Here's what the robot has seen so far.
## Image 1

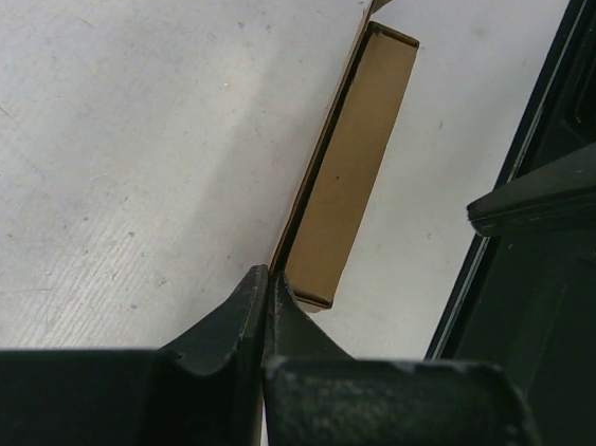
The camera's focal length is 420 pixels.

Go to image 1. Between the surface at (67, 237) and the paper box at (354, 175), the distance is 15.0 centimetres.
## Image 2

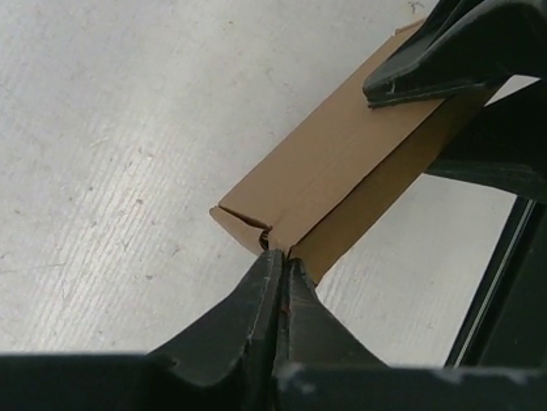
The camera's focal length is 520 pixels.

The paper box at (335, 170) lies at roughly 16.6 centimetres from the camera.
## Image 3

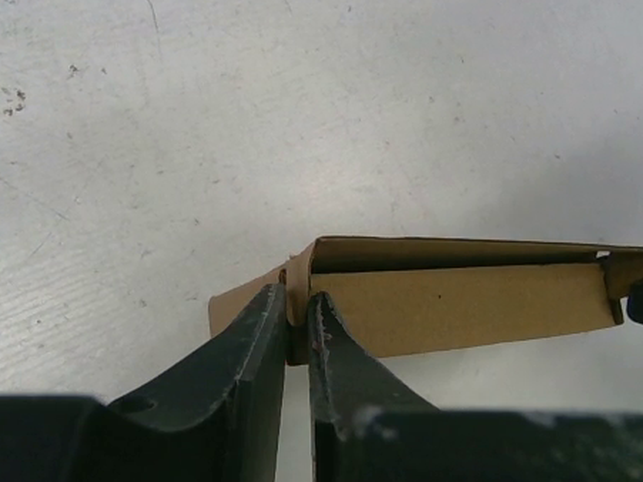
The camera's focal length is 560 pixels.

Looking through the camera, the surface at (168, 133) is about 23.4 centimetres away.
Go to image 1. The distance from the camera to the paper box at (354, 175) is 18.6 centimetres.
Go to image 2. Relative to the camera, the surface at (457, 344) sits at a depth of 28.9 centimetres.
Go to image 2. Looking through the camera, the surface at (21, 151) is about 25.8 centimetres away.
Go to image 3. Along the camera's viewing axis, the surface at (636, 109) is 36.9 centimetres out.
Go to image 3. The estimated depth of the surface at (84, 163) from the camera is 21.7 centimetres.
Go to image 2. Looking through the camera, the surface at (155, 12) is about 26.7 centimetres away.
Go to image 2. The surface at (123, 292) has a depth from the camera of 26.4 centimetres.
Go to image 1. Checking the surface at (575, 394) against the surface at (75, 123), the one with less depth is the surface at (75, 123).
